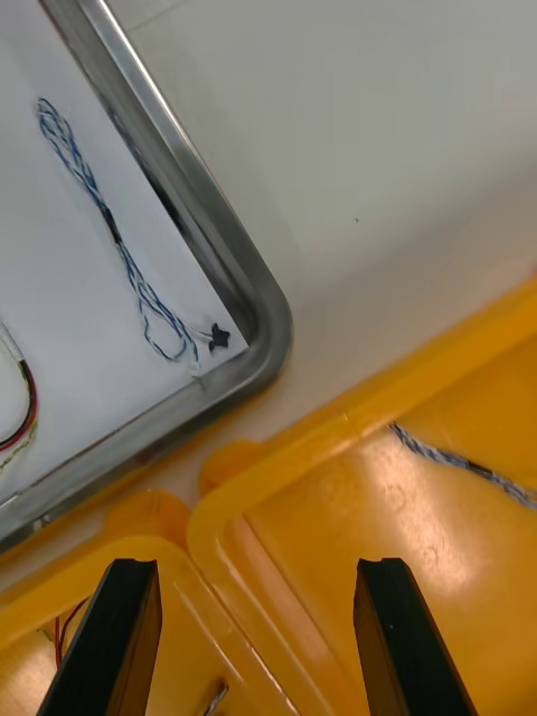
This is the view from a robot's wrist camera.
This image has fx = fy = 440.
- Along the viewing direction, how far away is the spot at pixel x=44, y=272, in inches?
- I'd estimate 9 inches.
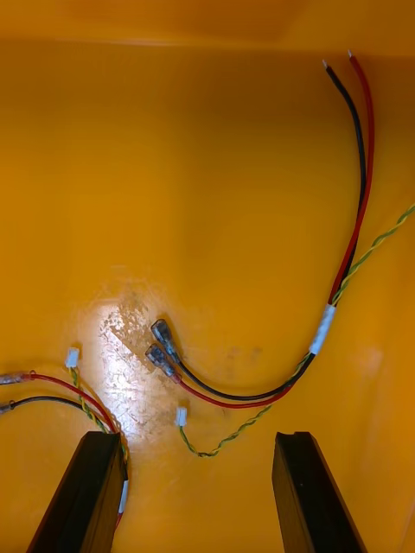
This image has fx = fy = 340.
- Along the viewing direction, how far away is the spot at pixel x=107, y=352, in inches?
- I'd estimate 7 inches.
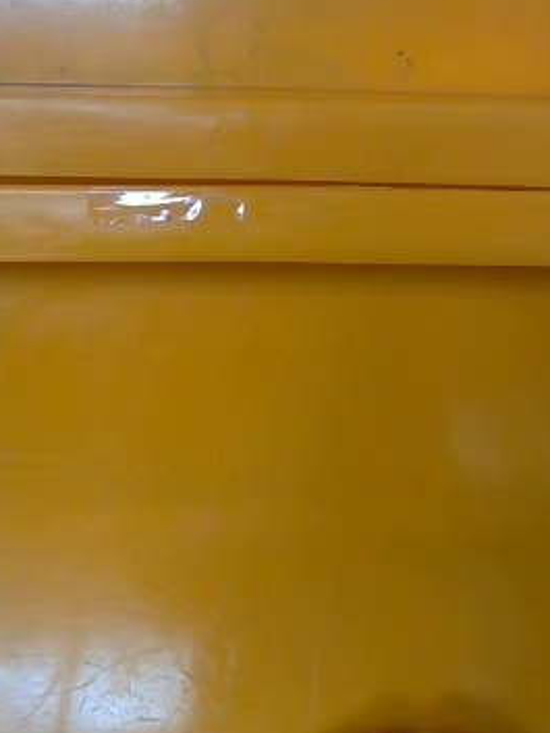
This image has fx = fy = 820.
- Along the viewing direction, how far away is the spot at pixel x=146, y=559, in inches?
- I'd estimate 10 inches.
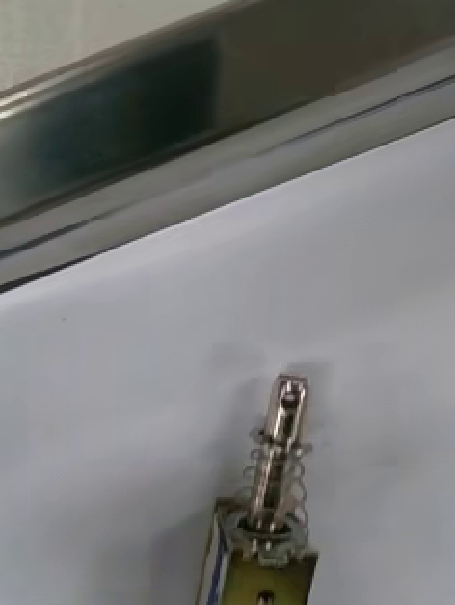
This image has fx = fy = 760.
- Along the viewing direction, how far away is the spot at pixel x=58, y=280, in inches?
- I'd estimate 4 inches.
